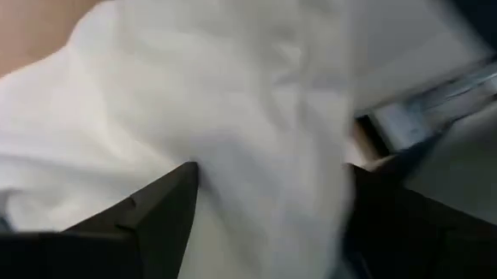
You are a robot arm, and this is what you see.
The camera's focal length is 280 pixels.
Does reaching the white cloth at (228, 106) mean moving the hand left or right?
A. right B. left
B
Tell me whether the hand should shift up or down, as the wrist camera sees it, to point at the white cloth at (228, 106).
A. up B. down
A
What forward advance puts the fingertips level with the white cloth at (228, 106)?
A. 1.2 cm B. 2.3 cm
A
